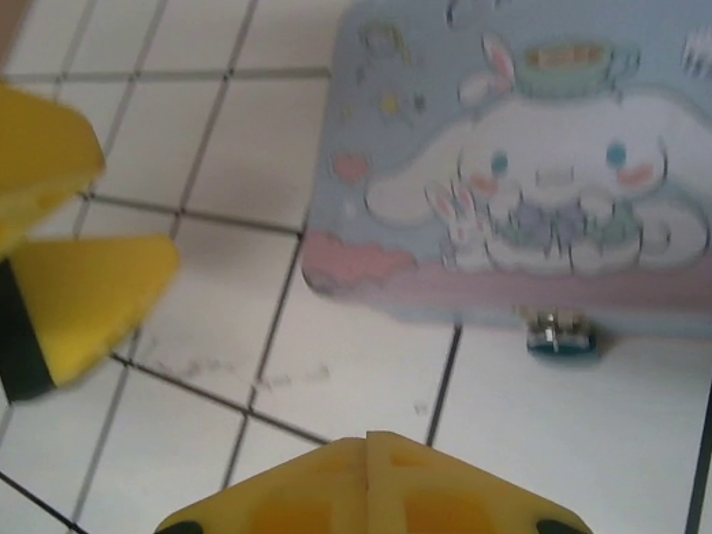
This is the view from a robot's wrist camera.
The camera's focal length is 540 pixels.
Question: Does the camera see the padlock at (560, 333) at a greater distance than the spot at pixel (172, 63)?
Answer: no

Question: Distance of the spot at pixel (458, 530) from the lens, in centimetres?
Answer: 7.2 centimetres

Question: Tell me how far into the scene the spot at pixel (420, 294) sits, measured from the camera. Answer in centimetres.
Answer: 17.7 centimetres

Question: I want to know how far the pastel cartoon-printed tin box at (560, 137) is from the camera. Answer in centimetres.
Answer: 16.9 centimetres

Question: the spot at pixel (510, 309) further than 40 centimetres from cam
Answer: no

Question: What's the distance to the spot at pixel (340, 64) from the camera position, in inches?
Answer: 8.6 inches

